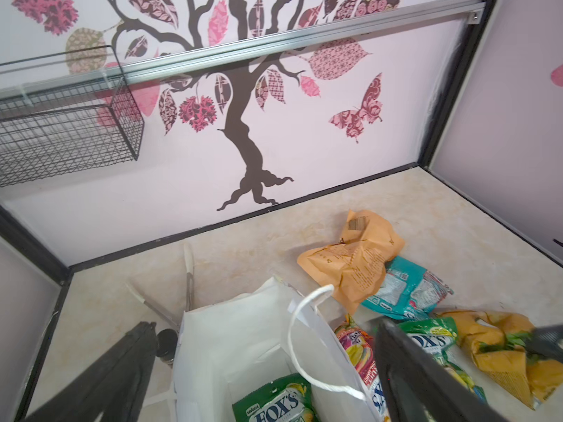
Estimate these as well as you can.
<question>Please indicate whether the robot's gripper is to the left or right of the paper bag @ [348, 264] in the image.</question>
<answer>left</answer>
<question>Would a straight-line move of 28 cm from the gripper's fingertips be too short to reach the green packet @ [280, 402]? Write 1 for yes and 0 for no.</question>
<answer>1</answer>
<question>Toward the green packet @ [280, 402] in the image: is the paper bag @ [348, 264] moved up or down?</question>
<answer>down</answer>
